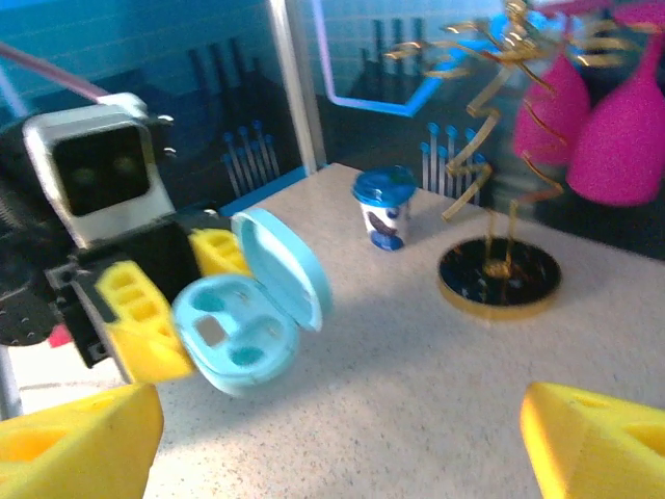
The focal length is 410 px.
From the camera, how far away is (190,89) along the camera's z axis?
2.486 ft

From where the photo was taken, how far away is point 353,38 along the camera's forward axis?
741mm

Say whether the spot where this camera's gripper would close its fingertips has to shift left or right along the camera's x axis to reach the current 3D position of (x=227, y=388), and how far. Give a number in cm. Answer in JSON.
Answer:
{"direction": "left", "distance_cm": 4.1}

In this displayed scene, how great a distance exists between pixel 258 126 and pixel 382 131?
10.78 inches

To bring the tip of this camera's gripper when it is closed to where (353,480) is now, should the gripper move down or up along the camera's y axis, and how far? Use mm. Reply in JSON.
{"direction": "down", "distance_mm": 174}

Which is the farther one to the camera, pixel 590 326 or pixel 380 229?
pixel 380 229

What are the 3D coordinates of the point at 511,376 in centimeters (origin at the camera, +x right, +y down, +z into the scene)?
(19.0, 13.1, 43.2)

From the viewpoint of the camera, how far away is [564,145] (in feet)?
1.590

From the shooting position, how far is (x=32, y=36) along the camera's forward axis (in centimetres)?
58.4

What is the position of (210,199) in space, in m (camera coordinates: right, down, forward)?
(-0.263, -0.116, 0.864)

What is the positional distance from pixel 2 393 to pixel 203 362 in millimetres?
558

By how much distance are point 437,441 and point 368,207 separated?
1.101 ft

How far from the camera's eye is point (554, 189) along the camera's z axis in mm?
589

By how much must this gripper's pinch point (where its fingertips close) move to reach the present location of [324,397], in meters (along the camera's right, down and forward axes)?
(-0.012, 0.124, 0.355)

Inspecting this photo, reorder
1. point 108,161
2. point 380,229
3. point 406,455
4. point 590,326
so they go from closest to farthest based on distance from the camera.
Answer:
point 108,161
point 406,455
point 590,326
point 380,229

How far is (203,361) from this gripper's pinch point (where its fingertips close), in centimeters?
7.6

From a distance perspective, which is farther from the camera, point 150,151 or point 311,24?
point 311,24

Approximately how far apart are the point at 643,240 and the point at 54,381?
0.805m

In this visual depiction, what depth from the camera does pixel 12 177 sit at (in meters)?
0.229

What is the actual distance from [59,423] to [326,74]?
87.1 centimetres

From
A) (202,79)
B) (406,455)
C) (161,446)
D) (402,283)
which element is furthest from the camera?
(202,79)

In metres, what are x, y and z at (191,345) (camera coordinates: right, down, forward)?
(-0.054, 0.035, 0.155)

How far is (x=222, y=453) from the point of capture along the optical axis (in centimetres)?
41.2

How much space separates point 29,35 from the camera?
582mm

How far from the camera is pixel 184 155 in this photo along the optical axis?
793mm

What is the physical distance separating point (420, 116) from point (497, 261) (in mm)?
311

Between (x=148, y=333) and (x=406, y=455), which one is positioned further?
(x=406, y=455)
